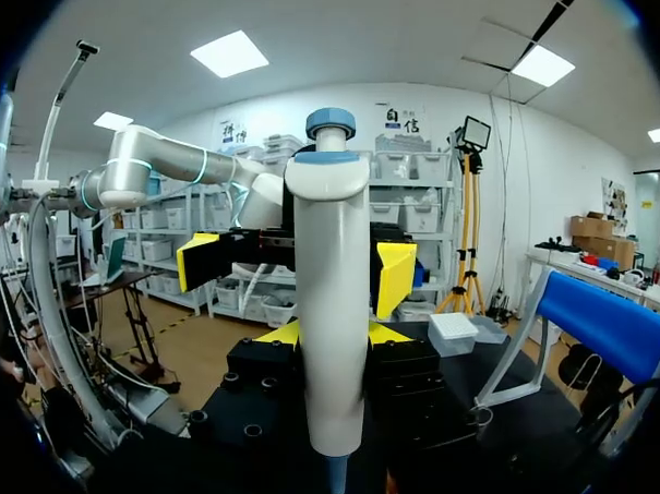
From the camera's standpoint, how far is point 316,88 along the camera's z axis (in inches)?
86.44

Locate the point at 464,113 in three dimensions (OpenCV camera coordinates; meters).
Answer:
(1.499, -1.476, 1.935)

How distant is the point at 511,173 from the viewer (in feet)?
6.32

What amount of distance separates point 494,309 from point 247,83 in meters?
3.85

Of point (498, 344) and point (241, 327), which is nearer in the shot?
point (498, 344)

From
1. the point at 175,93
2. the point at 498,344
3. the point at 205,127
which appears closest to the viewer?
the point at 498,344

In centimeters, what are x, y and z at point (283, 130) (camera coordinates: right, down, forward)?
(-53.9, -131.5, 233.4)

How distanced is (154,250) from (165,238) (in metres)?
0.47

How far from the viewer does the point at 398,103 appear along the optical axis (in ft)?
6.77

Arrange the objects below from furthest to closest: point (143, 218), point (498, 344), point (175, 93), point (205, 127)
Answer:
point (205, 127) → point (143, 218) → point (175, 93) → point (498, 344)

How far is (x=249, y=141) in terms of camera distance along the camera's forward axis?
2.42 metres

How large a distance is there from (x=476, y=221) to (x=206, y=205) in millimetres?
2791

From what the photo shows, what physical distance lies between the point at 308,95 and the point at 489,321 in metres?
2.69

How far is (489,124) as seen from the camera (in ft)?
6.19

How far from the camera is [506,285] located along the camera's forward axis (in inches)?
82.92

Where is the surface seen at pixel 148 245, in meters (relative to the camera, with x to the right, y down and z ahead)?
(-2.369, 0.015, 2.327)

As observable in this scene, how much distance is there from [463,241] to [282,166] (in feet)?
5.21

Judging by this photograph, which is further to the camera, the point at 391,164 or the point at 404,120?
the point at 404,120

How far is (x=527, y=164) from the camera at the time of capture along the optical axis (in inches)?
72.96

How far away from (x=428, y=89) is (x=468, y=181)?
1.39 metres

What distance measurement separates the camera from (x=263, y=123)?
2365 mm

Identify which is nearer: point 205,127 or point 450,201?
point 450,201

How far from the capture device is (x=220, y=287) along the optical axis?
2.31 m
